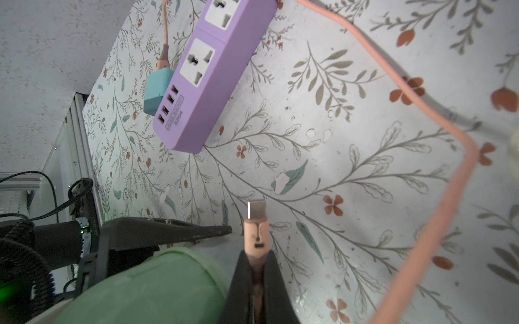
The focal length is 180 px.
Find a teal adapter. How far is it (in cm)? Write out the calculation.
Position in the image: (159, 79)
Edges: (145, 112), (163, 68)
Apparent span = sqrt((163 - 145)**2 + (112 - 68)**2) = 48 px
Physical span ~ 5.2 cm
Distance = focal length * physical span / apparent span = 180 * 5.2 / 48 = 19.5 cm
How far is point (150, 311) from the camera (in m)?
0.08
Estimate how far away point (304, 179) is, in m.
0.14
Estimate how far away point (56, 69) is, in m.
0.38
